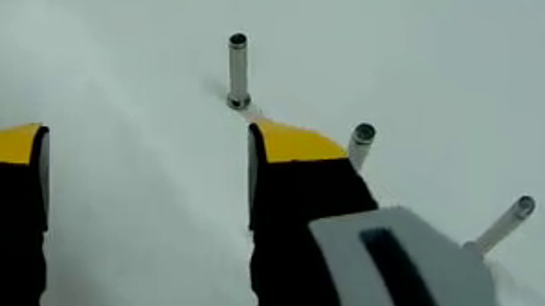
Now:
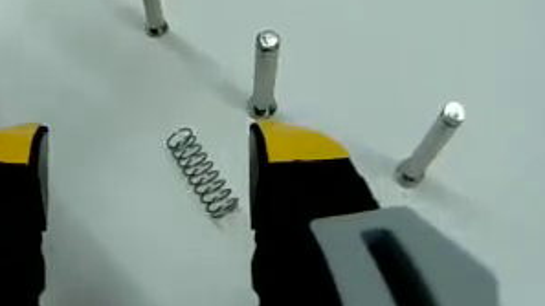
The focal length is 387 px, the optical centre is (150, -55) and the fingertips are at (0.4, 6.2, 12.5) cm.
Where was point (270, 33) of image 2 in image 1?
[366, 127]
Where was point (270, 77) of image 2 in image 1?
[361, 162]
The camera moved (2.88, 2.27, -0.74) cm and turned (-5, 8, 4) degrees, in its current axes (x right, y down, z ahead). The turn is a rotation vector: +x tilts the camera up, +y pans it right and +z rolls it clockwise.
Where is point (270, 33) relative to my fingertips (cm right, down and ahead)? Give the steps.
Same point in image 1: (366, 127)
Lens distortion: too large to triangulate
Depth by eye ≈ 17.6 cm
Right of the camera ≈ 5.8 cm
Down from the camera ≈ 4.3 cm
From the fingertips = (right, down, depth) - fingertips = (5.8, 4.3, 17.6) - (0.4, 6.2, 12.5) = (5.4, -1.9, 5.1) cm
Between the fingers? no
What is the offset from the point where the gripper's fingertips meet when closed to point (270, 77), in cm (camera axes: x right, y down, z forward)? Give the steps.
Same point in image 1: (361, 162)
Lens distortion: too large to triangulate
Depth by eye ≈ 18.1 cm
Right of the camera ≈ 6.1 cm
Down from the camera ≈ 6.7 cm
From the fingertips = (right, down, depth) - fingertips = (6.1, 6.7, 18.1) - (0.4, 6.2, 12.5) = (5.7, 0.5, 5.6) cm
Between the fingers? no
